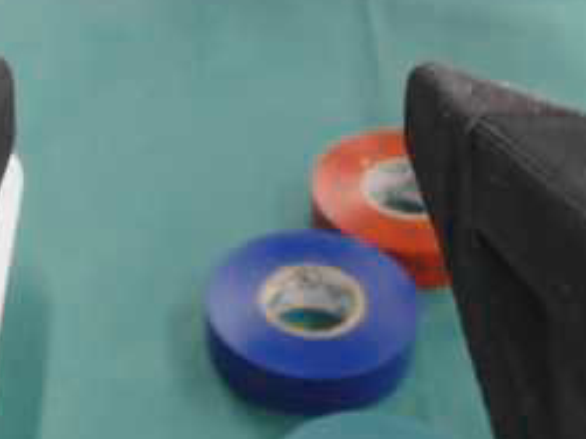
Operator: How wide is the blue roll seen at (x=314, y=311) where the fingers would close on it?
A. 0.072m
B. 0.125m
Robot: A
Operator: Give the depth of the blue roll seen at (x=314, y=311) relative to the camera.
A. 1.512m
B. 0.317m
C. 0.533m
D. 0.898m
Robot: C
